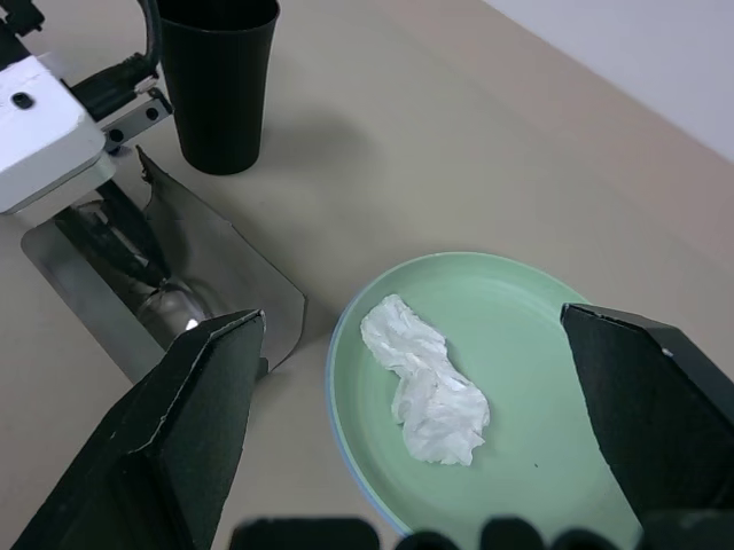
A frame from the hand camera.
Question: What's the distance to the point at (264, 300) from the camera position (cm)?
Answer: About 25.7 centimeters from the camera.

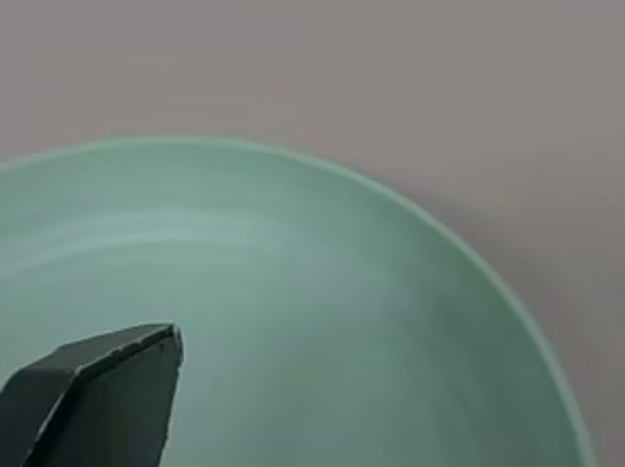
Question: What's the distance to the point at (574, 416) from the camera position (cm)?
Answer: About 16.1 centimeters from the camera.

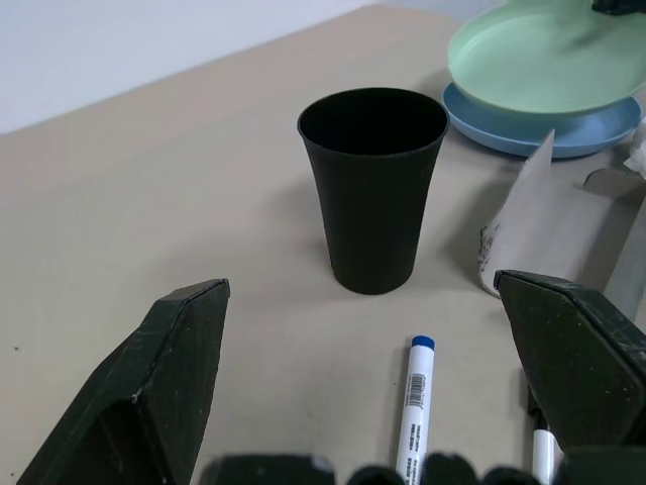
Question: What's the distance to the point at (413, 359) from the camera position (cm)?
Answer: About 19.2 centimeters from the camera.

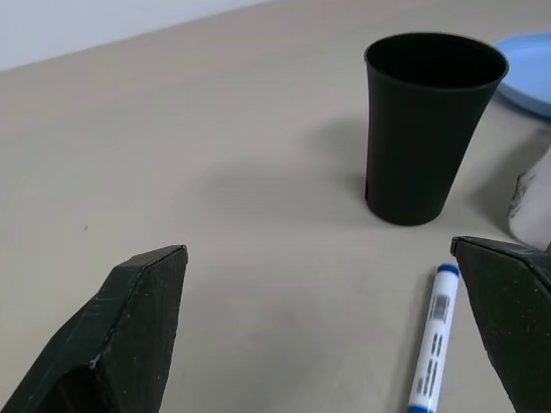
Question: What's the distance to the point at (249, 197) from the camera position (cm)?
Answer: About 28.2 centimeters from the camera.

